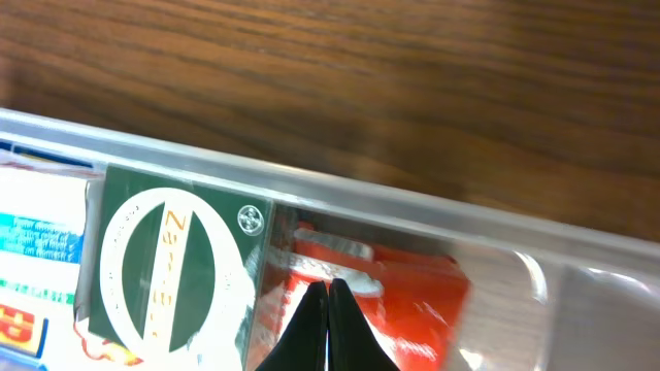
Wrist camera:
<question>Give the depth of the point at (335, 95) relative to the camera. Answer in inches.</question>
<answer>6 inches</answer>
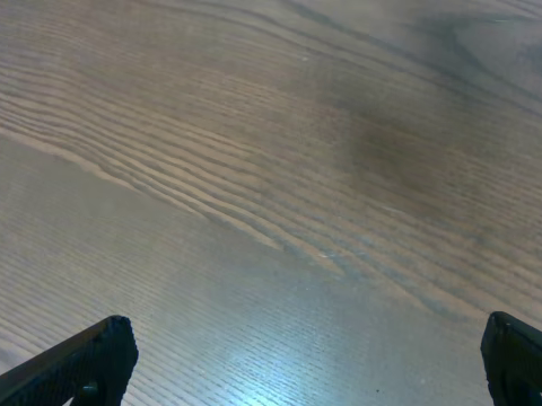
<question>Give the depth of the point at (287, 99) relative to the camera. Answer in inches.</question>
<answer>14 inches</answer>
